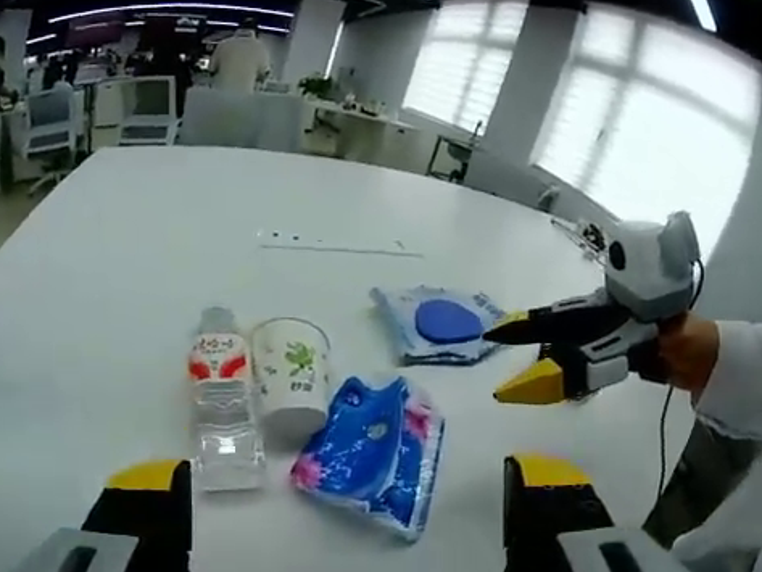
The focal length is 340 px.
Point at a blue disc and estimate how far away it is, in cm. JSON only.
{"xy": [437, 324], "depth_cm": 42.7}
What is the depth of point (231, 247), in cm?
46.9
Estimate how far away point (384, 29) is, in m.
4.186
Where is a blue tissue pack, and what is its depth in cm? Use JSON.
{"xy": [371, 453], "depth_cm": 26.1}
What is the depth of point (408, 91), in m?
3.915
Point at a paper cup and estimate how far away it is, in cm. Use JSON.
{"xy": [292, 377], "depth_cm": 24.8}
